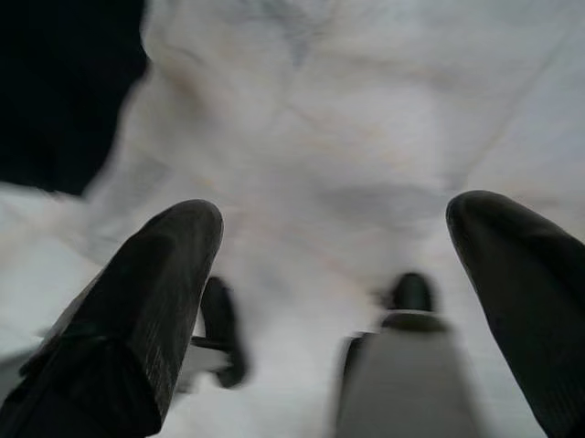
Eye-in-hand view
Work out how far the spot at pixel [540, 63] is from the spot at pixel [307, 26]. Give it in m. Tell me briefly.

Estimated: 0.37 m.

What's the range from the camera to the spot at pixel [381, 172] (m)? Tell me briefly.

The depth is 0.60 m.

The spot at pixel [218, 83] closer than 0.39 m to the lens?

no

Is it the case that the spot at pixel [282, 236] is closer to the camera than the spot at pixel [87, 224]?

yes

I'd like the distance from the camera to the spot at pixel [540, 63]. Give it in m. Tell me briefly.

About 0.54 m.

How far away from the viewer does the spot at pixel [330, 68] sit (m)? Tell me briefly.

The camera is 0.62 m from the spot at pixel [330, 68].

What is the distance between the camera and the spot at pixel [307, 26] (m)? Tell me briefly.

0.63 m.

